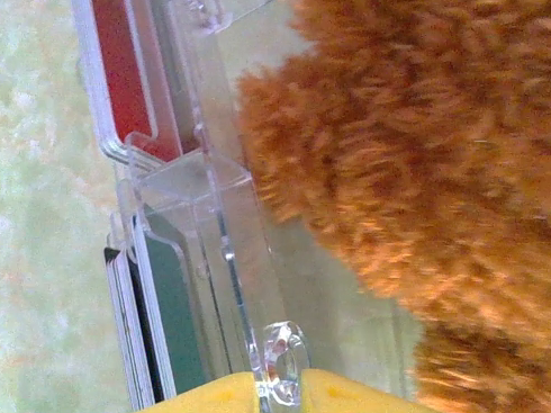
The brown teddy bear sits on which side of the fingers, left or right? right
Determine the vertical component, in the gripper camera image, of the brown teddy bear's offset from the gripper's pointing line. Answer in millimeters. up by 51
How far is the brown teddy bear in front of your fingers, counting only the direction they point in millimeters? 15
